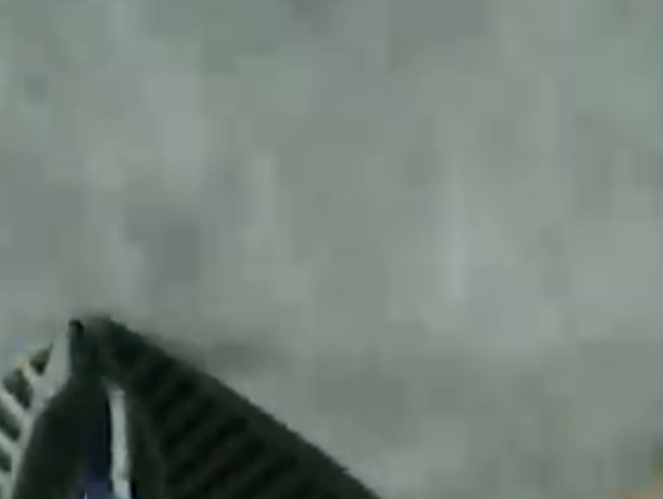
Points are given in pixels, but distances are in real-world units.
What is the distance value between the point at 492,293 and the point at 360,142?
0.025 meters

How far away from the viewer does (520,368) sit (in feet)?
0.412

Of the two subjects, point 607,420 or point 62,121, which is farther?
point 607,420

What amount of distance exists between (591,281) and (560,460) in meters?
0.028

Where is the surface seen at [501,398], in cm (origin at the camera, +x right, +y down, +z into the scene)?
(2.0, 1.7, 12.8)

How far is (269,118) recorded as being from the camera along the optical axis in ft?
0.330

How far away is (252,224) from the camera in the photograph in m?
0.107

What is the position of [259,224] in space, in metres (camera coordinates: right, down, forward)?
(-0.007, -0.002, 0.107)

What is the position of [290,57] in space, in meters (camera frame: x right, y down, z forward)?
(-0.004, -0.018, 0.097)

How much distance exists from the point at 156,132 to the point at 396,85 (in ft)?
0.075

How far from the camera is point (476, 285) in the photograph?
0.384ft

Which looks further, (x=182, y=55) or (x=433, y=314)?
(x=433, y=314)

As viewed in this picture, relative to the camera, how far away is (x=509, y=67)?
4.02 inches

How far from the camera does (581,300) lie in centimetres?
12.1

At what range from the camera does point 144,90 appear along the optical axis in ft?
0.317

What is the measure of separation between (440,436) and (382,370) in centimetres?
1.4

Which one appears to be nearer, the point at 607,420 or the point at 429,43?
the point at 429,43

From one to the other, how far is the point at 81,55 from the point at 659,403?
8.1cm

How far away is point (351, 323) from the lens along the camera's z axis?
0.384ft

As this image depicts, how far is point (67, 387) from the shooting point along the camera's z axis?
10.7 centimetres

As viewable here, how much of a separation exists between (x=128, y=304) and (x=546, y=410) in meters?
0.052
